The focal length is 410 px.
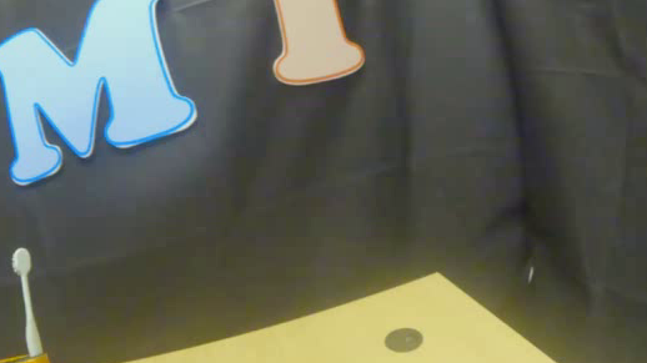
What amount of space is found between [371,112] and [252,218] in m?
0.280

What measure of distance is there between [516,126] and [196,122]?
539 mm

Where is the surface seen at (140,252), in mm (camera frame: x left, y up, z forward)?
(292, -121, 582)

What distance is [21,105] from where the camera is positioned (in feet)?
1.668

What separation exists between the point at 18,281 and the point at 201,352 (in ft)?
1.181

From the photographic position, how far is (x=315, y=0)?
1.970ft

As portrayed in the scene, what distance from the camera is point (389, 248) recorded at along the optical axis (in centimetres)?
71.0

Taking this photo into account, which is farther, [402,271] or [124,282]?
[402,271]

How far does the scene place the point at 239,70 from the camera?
0.588 m

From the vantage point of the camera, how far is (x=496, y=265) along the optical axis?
722 millimetres

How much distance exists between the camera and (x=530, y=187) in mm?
659

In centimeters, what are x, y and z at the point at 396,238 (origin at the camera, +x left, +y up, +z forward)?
(-13.3, -11.6, 71.2)

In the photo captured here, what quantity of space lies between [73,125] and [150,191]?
0.589ft

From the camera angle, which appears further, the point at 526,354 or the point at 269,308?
the point at 269,308

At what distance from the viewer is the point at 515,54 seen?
60.7 cm

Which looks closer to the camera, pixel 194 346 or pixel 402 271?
pixel 194 346

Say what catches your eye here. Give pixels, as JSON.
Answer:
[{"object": "toothbrush", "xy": [29, 302]}]

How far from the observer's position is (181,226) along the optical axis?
596 millimetres
